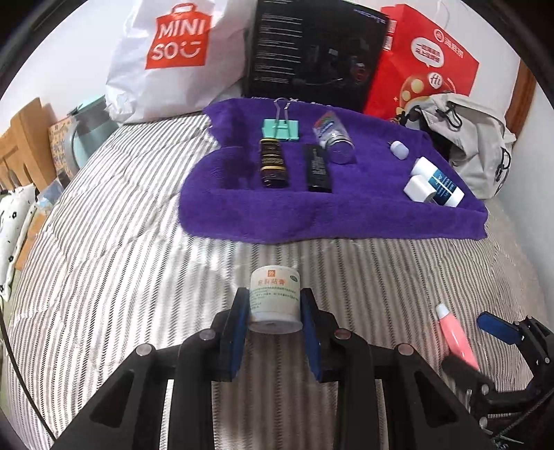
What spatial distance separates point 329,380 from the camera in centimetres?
6.2

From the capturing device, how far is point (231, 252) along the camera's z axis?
0.476ft

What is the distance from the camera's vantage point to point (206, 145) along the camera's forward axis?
227mm

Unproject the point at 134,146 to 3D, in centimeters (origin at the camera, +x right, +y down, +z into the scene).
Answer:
(-18.6, -12.5, 22.0)

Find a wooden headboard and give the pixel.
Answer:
(21, 138)

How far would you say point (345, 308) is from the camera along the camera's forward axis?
128 mm

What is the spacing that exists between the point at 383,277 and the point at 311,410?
107 mm

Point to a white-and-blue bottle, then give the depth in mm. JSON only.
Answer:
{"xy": [440, 183], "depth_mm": 193}

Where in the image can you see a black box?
(312,52)

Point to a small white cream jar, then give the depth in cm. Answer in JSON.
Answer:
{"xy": [274, 298], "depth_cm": 10.0}

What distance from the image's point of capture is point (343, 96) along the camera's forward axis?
290 millimetres

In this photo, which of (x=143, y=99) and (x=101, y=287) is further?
(x=143, y=99)

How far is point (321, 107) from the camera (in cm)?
25.9

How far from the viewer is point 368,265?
0.151 metres

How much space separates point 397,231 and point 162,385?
189mm

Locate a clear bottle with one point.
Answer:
(334, 138)

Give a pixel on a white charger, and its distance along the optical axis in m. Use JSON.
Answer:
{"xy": [420, 189], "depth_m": 0.185}

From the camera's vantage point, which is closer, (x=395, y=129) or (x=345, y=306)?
(x=345, y=306)

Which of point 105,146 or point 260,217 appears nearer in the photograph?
point 260,217

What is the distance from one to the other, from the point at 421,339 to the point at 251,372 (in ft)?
0.400

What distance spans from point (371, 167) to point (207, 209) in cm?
19.9

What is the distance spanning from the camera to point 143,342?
10.0 cm

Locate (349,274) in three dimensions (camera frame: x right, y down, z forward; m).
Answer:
(0.054, 0.024, 0.144)
